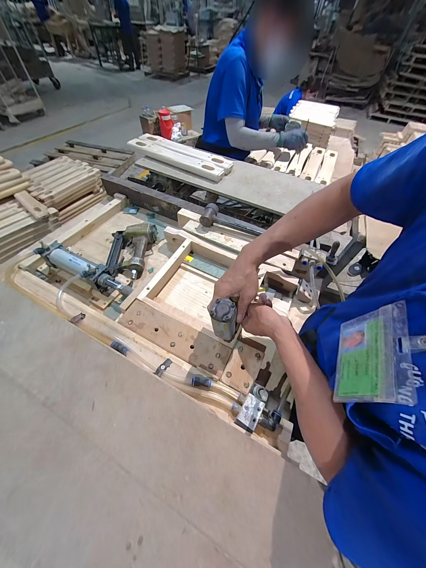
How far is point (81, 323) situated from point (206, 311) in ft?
1.035

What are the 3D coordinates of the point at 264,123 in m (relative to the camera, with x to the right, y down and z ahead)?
(0.283, -0.888, 1.099)

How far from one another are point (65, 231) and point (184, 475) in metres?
0.832

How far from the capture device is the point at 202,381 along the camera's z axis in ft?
1.332

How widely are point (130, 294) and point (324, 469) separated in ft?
1.709

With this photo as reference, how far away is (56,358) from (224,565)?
37.9 cm

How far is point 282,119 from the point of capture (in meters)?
1.030

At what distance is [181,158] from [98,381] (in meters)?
0.892

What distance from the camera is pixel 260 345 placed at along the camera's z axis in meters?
0.538

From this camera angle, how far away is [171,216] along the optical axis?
853mm

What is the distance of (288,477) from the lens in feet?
0.926

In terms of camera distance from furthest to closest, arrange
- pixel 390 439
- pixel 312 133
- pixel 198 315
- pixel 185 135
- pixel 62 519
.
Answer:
1. pixel 185 135
2. pixel 312 133
3. pixel 198 315
4. pixel 62 519
5. pixel 390 439

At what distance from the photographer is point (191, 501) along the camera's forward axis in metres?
0.265

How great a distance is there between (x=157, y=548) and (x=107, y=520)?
70mm

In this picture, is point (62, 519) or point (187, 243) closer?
point (62, 519)

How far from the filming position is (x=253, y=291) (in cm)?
39.7

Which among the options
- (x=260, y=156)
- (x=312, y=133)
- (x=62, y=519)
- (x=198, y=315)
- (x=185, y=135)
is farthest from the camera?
(x=185, y=135)

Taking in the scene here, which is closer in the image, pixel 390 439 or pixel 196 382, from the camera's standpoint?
pixel 390 439

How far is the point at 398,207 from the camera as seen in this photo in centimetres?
29.1

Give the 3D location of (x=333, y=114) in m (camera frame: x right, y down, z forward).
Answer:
(0.801, -1.124, 1.317)

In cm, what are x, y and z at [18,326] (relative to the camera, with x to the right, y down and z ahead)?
(-38.6, 8.4, 39.4)

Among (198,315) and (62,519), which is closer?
(62,519)

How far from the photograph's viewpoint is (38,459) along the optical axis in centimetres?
28.2
